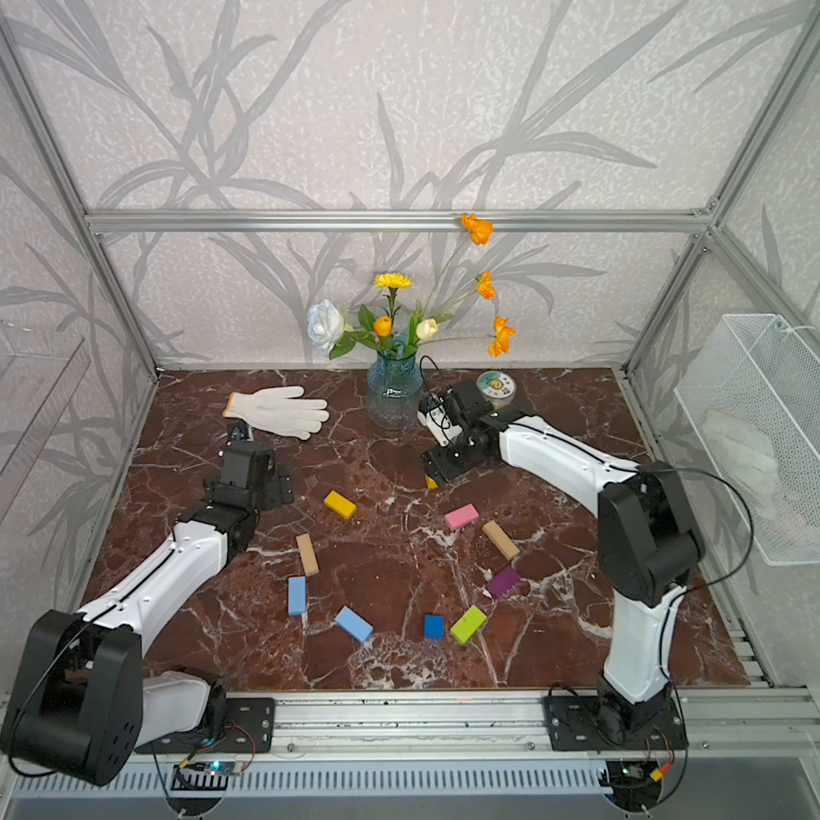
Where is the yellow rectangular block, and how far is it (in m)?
(342, 507), 0.988 m
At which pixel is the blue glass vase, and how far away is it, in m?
(395, 387), 1.033 m
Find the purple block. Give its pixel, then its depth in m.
(501, 584), 0.894 m
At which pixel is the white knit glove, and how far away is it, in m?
(285, 411), 1.146 m
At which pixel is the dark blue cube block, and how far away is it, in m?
(434, 626), 0.849 m
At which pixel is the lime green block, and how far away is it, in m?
(472, 620), 0.847 m
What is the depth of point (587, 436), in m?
1.109
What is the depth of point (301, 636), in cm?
83.6
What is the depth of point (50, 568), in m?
0.895
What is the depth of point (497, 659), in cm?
81.8
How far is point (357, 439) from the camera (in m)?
1.099
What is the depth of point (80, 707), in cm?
41.2
